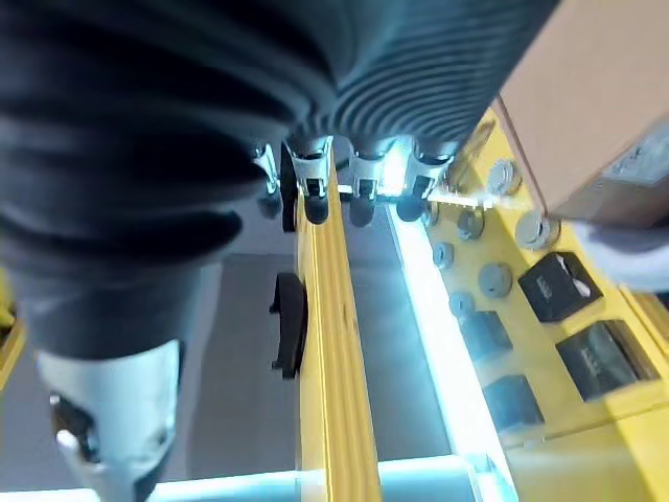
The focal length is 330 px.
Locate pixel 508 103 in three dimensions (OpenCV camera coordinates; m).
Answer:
(0.194, -0.171, 0.338)

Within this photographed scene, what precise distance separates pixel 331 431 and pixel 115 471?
0.231 meters

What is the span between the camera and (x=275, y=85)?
0.063m

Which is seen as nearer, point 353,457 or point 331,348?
point 353,457

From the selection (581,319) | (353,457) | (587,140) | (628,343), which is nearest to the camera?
(587,140)

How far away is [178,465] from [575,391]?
978 millimetres

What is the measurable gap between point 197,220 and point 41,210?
0.028 metres

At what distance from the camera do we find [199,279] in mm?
92

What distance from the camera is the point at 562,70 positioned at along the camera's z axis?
27.7 centimetres

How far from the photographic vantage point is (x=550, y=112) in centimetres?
28.9

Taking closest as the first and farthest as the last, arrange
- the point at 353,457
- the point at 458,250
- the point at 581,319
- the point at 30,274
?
1. the point at 30,274
2. the point at 353,457
3. the point at 581,319
4. the point at 458,250

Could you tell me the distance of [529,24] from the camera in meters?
0.061

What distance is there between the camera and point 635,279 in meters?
0.266

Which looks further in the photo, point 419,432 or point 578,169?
point 419,432

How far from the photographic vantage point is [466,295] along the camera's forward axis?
2.840 ft

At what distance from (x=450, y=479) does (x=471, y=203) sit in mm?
848

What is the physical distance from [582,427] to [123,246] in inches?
29.71

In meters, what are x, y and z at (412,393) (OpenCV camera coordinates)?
(0.338, 0.459, 1.202)

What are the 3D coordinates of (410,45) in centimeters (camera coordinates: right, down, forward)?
(1.7, -4.3, 6.3)

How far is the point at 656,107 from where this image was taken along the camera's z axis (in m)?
0.209

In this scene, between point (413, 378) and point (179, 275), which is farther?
point (413, 378)

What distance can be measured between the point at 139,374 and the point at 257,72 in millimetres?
91

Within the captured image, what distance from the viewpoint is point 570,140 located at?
27.0 cm
